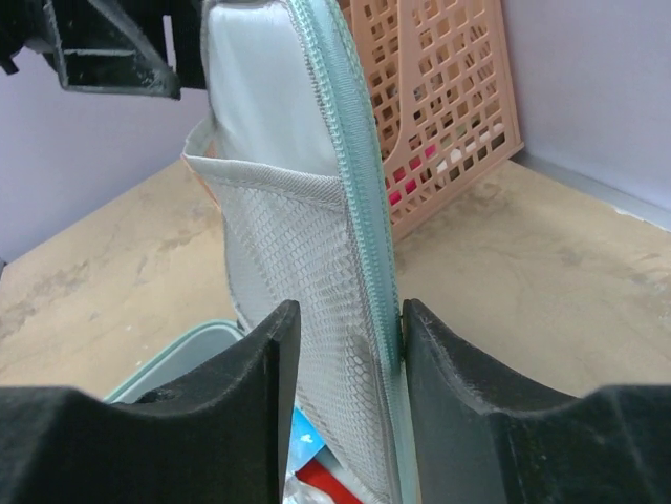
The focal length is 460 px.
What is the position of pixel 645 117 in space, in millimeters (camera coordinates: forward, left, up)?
(351, -247, 108)

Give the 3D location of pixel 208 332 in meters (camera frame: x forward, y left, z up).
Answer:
(0.354, 0.098, -0.062)

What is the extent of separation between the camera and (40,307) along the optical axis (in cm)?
68.9

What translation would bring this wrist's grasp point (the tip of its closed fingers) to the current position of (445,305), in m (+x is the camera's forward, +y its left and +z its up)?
(0.253, -0.093, -0.030)

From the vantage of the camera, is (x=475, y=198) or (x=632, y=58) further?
(x=475, y=198)

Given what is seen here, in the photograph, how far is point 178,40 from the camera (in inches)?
13.68

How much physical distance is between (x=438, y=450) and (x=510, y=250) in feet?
1.20

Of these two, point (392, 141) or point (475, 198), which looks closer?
point (475, 198)

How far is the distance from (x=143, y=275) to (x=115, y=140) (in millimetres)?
354

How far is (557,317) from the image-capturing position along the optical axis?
1.148ft

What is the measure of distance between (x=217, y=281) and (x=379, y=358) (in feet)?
1.48

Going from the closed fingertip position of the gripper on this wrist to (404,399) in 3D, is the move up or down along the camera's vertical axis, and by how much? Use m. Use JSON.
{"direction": "down", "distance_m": 0.028}

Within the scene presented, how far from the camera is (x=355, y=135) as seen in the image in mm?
120

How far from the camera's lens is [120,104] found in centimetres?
83.5

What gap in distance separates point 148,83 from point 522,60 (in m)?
0.34

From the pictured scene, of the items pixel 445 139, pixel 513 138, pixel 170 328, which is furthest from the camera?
pixel 170 328

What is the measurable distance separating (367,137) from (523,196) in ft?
1.26

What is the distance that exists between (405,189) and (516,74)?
0.16 m

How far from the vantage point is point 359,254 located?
0.422 ft

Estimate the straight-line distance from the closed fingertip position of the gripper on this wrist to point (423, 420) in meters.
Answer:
0.06

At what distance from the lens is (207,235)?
64.7 centimetres

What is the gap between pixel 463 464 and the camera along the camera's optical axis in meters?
0.06

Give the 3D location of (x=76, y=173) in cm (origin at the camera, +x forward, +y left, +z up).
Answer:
(86.0, 47.8, 14.4)

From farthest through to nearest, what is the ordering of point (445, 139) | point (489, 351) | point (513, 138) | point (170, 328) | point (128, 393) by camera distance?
point (170, 328)
point (513, 138)
point (445, 139)
point (489, 351)
point (128, 393)

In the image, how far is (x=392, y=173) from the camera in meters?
0.44

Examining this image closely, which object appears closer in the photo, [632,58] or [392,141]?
[632,58]

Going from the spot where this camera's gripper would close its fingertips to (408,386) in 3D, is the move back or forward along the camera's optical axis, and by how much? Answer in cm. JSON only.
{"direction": "back", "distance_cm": 2.5}
